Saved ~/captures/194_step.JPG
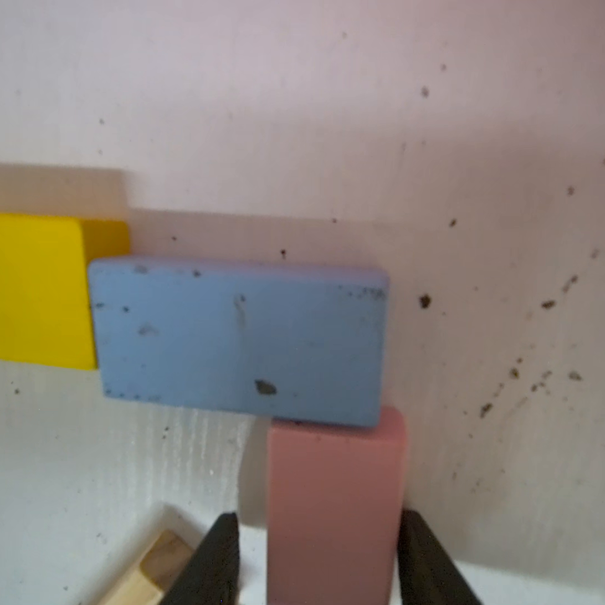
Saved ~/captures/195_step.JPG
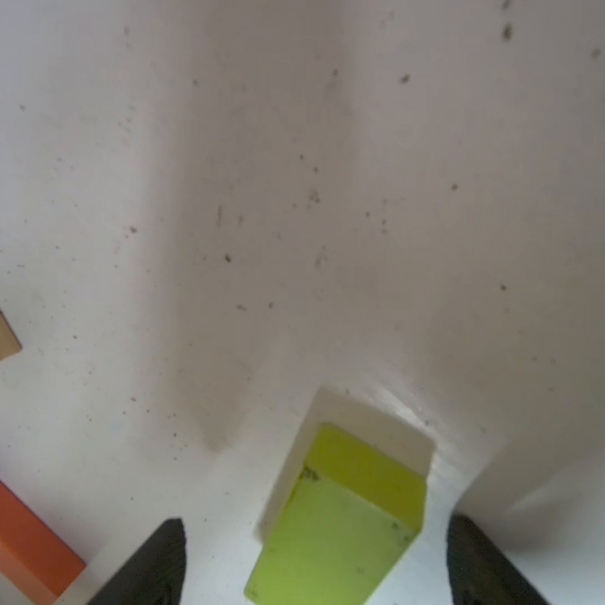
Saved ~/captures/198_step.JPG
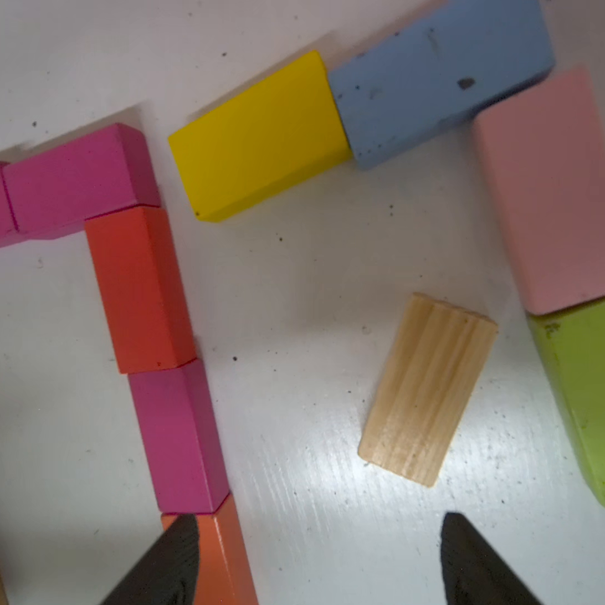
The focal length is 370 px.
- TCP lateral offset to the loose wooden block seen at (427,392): Right: 4.0 cm
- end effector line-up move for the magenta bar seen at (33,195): Left: 11.7 cm; up: 6.5 cm
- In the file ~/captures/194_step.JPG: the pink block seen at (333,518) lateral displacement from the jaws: Right: 0.4 cm
